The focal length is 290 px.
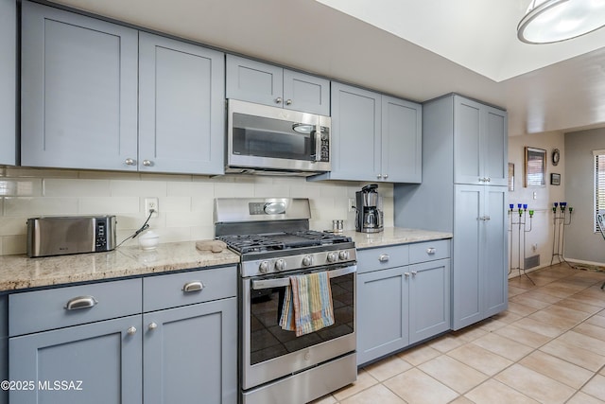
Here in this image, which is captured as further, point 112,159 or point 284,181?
point 284,181

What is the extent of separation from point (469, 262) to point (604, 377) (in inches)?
42.1

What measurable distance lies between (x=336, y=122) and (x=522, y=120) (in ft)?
8.62

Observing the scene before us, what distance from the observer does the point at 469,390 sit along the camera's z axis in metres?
1.86

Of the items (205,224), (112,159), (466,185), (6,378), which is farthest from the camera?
(466,185)

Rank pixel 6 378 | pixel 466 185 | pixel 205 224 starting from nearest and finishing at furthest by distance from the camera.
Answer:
1. pixel 6 378
2. pixel 205 224
3. pixel 466 185

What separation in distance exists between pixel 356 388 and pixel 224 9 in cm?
231

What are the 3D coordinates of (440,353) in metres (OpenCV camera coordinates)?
(1.09, 1.19, 2.31)

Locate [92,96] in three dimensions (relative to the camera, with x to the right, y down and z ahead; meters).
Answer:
(-1.05, -0.53, 1.48)

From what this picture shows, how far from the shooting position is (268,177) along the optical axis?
2.31 meters

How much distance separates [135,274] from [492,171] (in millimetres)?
3042

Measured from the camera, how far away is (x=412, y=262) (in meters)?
2.28

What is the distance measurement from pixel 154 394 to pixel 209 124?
1.42m

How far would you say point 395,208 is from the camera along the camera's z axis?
3.06 meters

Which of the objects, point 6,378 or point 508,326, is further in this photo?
point 508,326

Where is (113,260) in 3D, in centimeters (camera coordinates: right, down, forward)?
(-91, 28, 142)

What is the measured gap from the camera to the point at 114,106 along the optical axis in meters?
1.53

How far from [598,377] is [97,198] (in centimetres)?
347

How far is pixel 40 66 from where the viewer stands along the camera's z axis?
137cm

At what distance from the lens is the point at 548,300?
3457mm

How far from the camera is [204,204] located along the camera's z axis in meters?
2.06

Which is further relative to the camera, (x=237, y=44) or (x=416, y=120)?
(x=416, y=120)

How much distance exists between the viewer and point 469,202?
2.63m
